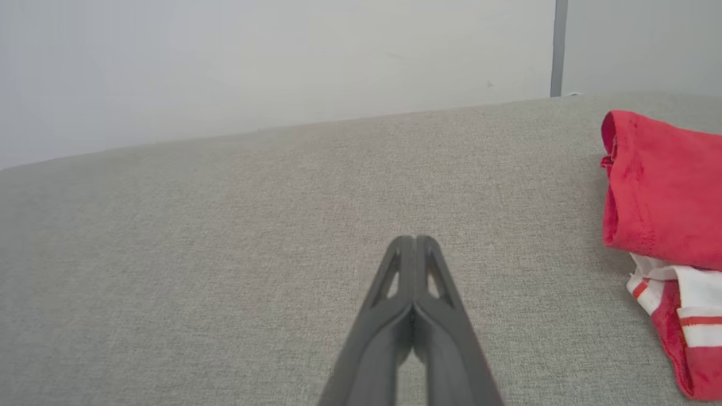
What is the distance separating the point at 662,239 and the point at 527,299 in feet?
0.245

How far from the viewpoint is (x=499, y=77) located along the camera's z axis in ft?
2.017

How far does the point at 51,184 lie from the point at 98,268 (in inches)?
10.47

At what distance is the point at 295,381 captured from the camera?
208mm

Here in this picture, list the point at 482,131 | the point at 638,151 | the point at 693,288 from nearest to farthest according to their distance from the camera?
1. the point at 693,288
2. the point at 638,151
3. the point at 482,131

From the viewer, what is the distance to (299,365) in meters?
0.214

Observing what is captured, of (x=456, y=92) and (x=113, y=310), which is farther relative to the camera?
(x=456, y=92)

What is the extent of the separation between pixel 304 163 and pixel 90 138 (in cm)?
61.7

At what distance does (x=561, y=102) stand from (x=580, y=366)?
32.5cm

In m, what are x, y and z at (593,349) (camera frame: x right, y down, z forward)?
(0.112, 0.071, 0.181)

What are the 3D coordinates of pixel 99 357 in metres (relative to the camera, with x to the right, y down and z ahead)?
(-0.152, 0.091, 0.250)

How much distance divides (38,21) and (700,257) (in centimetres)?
90.5

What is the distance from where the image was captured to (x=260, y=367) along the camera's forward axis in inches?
8.59

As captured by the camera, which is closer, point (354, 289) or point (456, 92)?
point (354, 289)

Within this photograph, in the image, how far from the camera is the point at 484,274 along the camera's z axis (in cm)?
22.8

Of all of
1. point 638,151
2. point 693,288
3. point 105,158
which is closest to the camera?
point 693,288

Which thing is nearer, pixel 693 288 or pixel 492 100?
pixel 693 288

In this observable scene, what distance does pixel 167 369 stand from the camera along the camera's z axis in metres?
0.232

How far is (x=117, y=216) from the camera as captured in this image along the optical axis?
0.374m

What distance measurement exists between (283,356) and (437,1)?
540 mm

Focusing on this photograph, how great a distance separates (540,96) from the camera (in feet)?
2.041

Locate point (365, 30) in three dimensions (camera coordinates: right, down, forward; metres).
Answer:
(0.007, -0.272, 0.604)

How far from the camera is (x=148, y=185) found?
41.7cm
